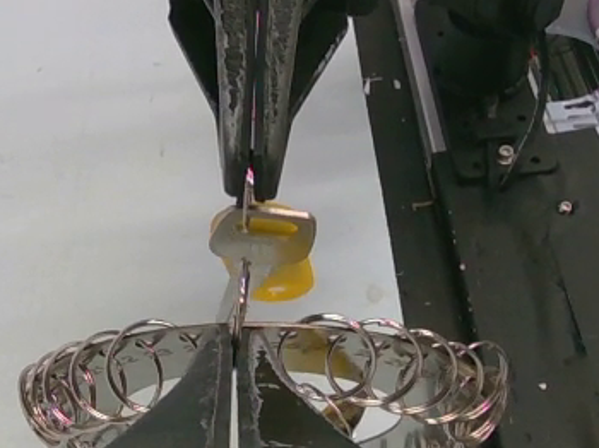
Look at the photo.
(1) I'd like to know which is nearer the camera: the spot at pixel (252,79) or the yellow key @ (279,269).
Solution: the spot at pixel (252,79)
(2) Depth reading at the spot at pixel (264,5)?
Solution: roughly 0.140 m
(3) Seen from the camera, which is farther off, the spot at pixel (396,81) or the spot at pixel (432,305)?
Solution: the spot at pixel (396,81)
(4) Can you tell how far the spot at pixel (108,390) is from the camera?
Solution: roughly 0.161 m
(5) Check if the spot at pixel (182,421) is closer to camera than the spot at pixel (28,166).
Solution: yes
